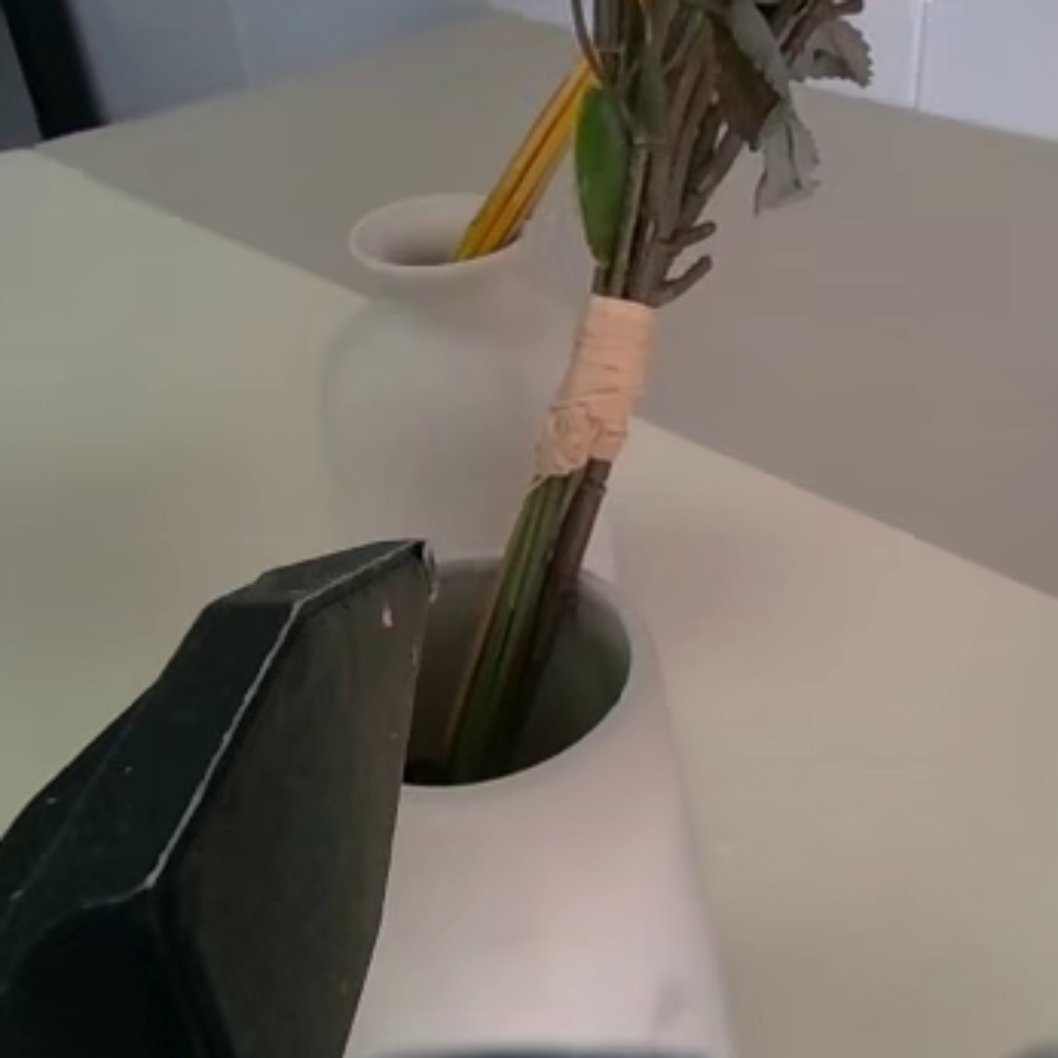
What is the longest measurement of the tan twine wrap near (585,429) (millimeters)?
29 millimeters
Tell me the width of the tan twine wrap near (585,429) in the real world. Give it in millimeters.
11 millimeters
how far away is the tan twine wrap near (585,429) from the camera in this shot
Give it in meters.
0.188 meters
